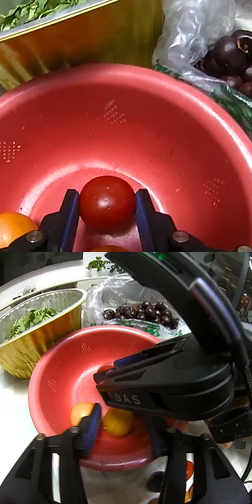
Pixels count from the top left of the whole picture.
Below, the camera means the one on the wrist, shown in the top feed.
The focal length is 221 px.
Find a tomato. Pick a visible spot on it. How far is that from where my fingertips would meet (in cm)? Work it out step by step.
Where the fingertips would meet: at (107, 200), depth ≈ 12.9 cm
Tomato: at (107, 201), depth ≈ 12.0 cm
Ahead = object depth − fingertip depth = 12.0 − 12.9 = -0.9 cm
Right of the fingertips ≈ -0.1 cm
Down from the fingertips ≈ -0.2 cm
Straight-line distance = √(ahead² + right² + down²) = √((-0.9)² + (-0.1)² + (-0.2)²) = 0.9 cm
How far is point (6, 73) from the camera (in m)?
0.143
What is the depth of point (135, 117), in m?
0.136
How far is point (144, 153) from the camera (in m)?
0.147
